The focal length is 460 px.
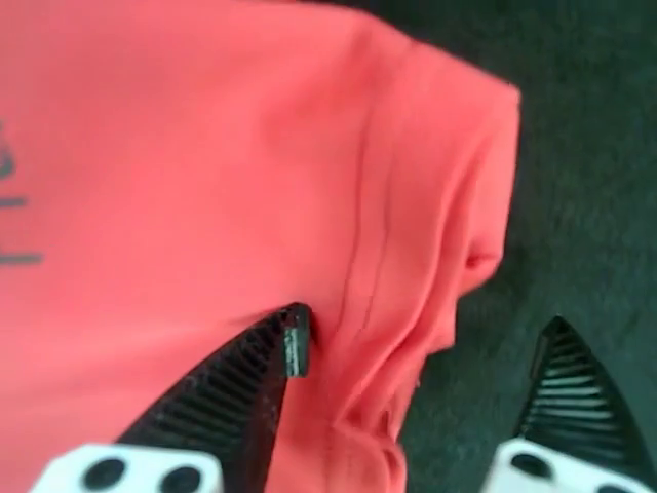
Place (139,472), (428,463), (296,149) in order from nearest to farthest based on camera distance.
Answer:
(139,472)
(296,149)
(428,463)

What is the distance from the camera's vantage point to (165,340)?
134mm

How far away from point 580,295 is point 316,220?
0.247 ft

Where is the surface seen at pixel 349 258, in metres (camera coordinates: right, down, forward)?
(0.007, 0.005, 0.127)

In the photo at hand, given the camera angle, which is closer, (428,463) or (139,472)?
(139,472)

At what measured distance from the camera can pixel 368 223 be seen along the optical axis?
124mm

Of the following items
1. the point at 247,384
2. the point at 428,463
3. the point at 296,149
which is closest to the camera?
the point at 247,384

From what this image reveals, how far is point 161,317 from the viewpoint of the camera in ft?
0.43

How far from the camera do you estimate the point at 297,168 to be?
121 mm

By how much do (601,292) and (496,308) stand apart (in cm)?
2.8

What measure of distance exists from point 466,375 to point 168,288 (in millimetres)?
92

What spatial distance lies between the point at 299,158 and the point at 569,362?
78 mm

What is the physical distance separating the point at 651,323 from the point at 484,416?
56mm

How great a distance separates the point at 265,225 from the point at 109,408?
0.07m

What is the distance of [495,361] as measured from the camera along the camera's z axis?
0.14 metres

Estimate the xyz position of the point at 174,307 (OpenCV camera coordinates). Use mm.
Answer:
(-42, 19, 131)

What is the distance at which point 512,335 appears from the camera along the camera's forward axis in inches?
5.35

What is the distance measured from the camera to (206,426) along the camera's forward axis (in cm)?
8.6

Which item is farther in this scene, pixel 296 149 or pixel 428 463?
pixel 428 463

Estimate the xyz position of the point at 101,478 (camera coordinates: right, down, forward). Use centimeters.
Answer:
(-3.5, 3.7, 7.3)

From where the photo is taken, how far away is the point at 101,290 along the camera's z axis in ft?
0.42

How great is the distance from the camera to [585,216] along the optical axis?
119 millimetres

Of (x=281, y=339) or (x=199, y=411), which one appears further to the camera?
(x=281, y=339)
